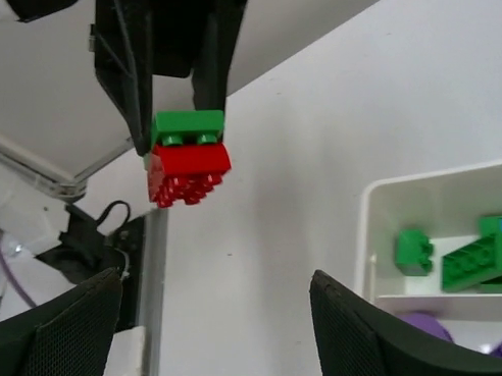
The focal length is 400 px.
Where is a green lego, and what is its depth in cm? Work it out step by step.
Position in the image: (413, 250)
Opposite edges: (414, 229), (414, 275)
Apparent span = 275 − 229 = 46 px
Real span ≈ 4.1 cm
Distance = focal length × real span ÷ apparent span = 400 × 4.1 ÷ 46 = 35.7 cm
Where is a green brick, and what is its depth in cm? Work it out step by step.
Position in the image: (196, 125)
Opposite edges: (152, 128), (223, 126)
Apparent span = √((223 − 152)² + (128 − 126)²) = 71 px
Real span ≈ 3.2 cm
Distance = focal length × real span ÷ apparent span = 400 × 3.2 ÷ 71 = 18.0 cm
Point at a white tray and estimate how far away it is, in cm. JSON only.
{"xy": [443, 202], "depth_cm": 32.0}
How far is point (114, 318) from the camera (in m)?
0.145
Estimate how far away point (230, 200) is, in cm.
57.3
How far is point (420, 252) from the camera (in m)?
0.342
